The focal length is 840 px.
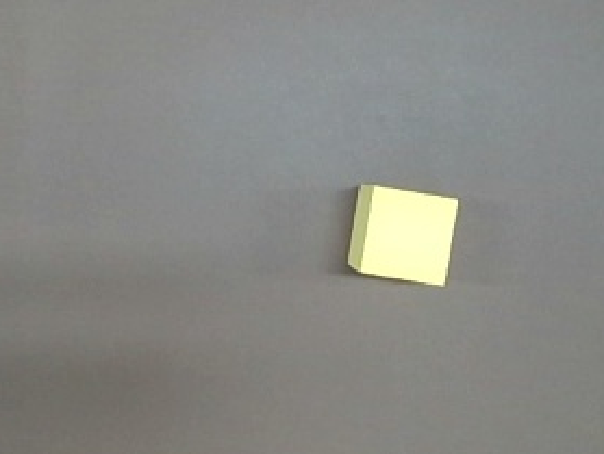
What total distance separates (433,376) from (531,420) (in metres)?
0.082

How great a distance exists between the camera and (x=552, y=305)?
26.63 inches

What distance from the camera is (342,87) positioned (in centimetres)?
65.0

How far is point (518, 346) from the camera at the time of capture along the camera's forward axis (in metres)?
0.676

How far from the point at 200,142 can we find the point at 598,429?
377 millimetres

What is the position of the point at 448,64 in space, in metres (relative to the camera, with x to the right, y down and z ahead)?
(0.111, -0.126, 0.656)

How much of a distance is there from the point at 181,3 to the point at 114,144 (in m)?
0.121

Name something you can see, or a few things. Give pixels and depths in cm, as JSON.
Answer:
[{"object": "spare yellow cube", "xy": [403, 235], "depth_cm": 60.2}]

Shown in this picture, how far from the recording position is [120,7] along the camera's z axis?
630 mm

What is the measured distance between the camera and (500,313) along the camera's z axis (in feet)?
2.209

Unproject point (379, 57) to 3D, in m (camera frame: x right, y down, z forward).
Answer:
(0.058, -0.131, 0.651)

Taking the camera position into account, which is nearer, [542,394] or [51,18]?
[51,18]

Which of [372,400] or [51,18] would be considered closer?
[51,18]

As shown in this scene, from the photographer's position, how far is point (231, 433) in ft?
2.167

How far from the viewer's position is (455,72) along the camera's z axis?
0.657m

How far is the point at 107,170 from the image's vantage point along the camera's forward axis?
0.638 meters

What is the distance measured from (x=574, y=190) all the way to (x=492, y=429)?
19.4 cm
